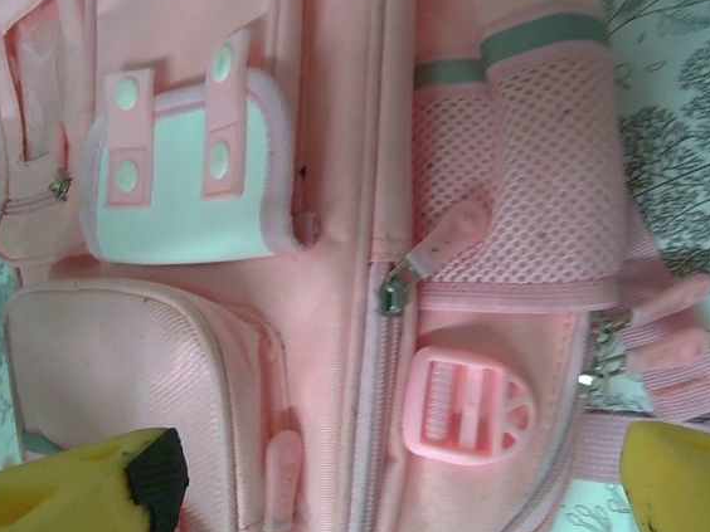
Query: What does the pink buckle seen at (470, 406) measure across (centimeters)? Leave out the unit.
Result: 4.1
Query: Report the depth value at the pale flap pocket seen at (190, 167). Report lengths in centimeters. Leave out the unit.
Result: 17.9
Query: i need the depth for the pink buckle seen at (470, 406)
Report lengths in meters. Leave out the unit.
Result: 0.152
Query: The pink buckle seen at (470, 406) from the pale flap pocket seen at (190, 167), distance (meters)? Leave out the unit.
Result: 0.129
